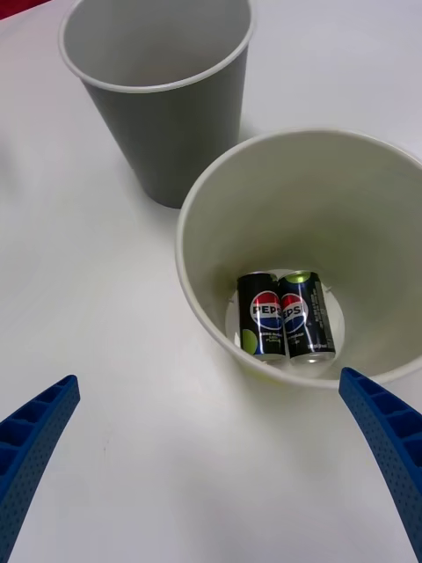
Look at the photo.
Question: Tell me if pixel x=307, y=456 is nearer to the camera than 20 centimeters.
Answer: No

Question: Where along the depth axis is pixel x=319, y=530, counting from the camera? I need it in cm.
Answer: About 35.9 centimeters from the camera.

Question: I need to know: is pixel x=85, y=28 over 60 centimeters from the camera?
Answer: No

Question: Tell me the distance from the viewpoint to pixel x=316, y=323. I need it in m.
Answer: 0.381 meters, roughly.

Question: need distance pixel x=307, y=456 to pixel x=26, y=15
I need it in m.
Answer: Around 0.979 meters, point to point.

